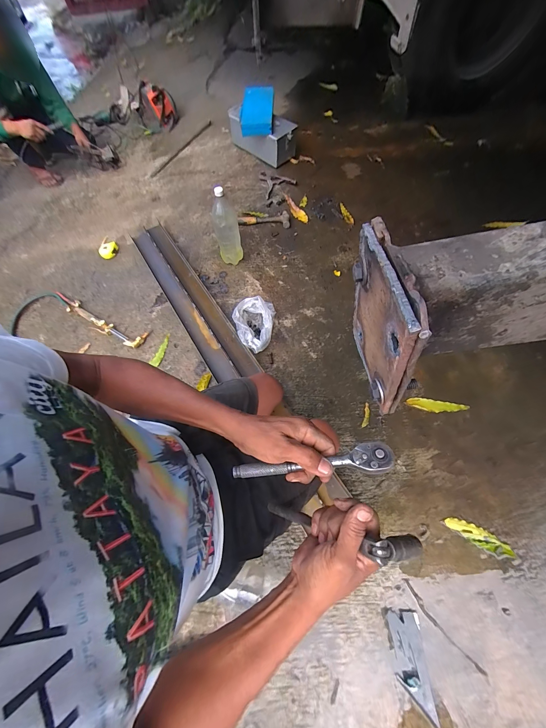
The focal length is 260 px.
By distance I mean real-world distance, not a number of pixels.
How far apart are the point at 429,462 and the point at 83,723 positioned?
84.3 cm

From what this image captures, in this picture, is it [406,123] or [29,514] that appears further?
[406,123]

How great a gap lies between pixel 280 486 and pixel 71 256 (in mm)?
1385

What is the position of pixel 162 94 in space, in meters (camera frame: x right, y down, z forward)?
(-0.543, -1.327, 1.287)

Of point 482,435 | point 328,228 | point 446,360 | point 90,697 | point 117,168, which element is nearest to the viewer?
point 90,697

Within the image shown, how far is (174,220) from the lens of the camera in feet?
3.915

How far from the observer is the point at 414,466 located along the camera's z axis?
0.761 meters

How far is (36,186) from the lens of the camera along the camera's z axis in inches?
56.63

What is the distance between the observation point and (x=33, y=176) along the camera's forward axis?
1.419 metres

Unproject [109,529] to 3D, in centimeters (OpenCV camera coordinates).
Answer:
(-13.3, 13.5, 21.3)

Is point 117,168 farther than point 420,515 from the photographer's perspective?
Yes

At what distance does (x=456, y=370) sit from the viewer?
886 mm

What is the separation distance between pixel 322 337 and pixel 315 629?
0.800 meters

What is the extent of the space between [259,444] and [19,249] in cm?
163.2

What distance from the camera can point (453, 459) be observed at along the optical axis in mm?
767

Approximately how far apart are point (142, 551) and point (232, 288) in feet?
3.088

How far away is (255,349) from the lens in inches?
34.94

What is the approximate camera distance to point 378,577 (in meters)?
0.655

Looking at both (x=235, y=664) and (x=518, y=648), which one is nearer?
(x=235, y=664)

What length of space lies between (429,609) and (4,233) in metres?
2.259

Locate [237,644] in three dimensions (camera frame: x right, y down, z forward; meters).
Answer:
(-0.039, 0.308, 0.288)

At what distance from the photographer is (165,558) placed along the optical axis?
23.9 centimetres

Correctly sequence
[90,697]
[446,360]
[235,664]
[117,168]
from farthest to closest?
[117,168], [446,360], [235,664], [90,697]
